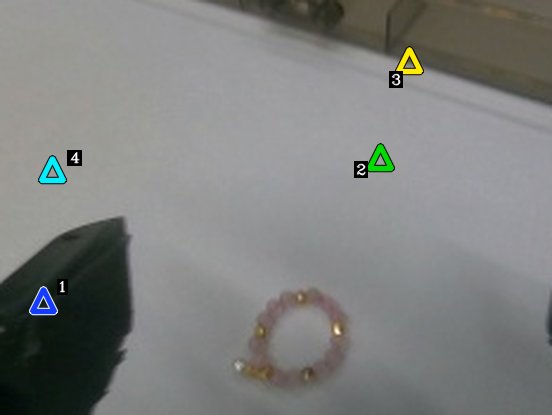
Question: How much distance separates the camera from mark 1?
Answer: 66 mm

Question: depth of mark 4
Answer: 191 mm

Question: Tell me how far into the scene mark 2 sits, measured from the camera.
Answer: 175 mm

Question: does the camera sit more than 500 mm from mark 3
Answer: no

